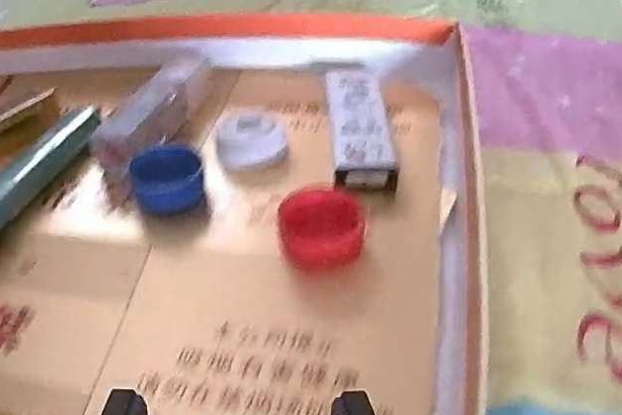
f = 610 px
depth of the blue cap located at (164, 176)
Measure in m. approximately 0.240 m
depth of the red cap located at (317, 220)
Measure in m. approximately 0.211 m
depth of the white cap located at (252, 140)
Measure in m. approximately 0.242 m
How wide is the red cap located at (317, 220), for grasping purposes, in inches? approximately 1.2 in
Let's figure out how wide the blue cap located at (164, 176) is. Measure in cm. approximately 2.9 cm
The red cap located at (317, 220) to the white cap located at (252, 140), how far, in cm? approximately 5.1 cm
